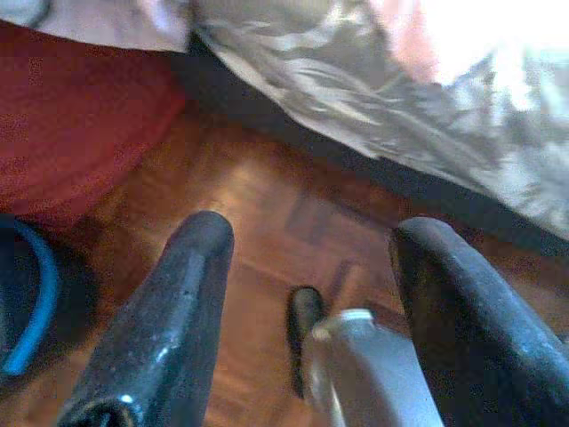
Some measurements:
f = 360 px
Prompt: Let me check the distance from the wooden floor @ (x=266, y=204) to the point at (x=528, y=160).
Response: Around 42.7 centimetres

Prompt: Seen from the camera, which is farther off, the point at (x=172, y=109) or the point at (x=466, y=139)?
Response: The point at (x=172, y=109)

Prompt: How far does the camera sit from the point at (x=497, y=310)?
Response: Around 6.2 centimetres

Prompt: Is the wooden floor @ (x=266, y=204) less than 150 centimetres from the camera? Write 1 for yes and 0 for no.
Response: 1

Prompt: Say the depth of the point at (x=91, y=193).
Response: Around 60.4 centimetres

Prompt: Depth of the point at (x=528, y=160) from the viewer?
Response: Around 38.0 centimetres

